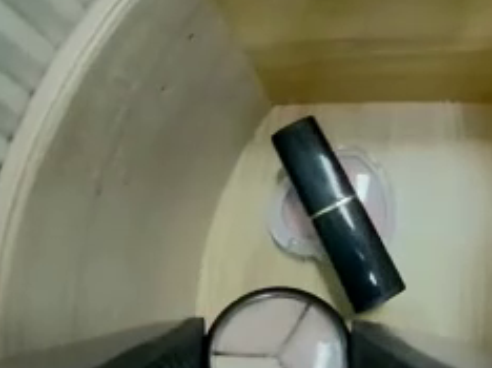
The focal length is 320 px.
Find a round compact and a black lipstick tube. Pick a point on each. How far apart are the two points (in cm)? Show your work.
Round compact: pixel (278, 362), depth ≈ 9.1 cm
Black lipstick tube: pixel (335, 215), depth ≈ 12.0 cm
Offset in the image plane ≈ 4.8 cm
Depth offset = 12.0 − 9.1 = 2.9 cm
Total distance = √(offset in the image plane² + depth offset²) = √(4.8² + 2.9²) = 5.6 cm
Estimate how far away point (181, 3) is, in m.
0.083
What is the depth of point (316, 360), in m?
0.091
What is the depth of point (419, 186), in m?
0.133
